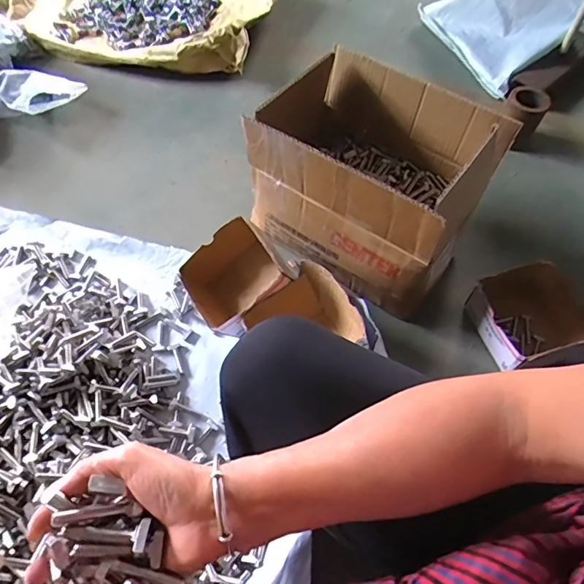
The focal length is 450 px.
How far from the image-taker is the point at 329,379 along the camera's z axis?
396 millimetres

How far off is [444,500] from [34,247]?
82.2 cm

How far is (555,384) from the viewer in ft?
0.957

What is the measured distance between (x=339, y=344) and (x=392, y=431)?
117 millimetres

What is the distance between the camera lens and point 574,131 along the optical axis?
99.7 centimetres

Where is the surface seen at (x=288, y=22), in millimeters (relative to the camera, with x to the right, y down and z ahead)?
(-8, -666, 1115)

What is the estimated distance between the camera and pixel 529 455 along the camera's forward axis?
0.976ft

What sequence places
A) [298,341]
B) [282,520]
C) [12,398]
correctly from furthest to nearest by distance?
[12,398]
[298,341]
[282,520]

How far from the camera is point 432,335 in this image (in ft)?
2.569

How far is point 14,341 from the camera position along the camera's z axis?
0.715 metres

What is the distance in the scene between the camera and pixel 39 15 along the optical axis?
122.2 cm

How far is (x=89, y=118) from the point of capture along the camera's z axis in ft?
3.398

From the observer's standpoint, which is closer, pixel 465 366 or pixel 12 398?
pixel 12 398

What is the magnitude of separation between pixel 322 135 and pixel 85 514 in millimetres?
725

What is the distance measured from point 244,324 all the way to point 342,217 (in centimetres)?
22.0

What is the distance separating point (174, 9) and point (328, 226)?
0.893 metres

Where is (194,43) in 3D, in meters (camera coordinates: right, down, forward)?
(-0.224, -0.570, 1.036)

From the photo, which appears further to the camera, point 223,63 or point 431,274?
point 223,63

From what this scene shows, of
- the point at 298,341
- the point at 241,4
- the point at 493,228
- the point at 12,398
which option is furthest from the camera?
the point at 241,4

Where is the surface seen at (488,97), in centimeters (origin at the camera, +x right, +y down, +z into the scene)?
(44.0, -43.7, 101.3)

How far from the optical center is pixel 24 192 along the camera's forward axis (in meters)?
0.954

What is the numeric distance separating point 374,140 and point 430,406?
24.30 inches
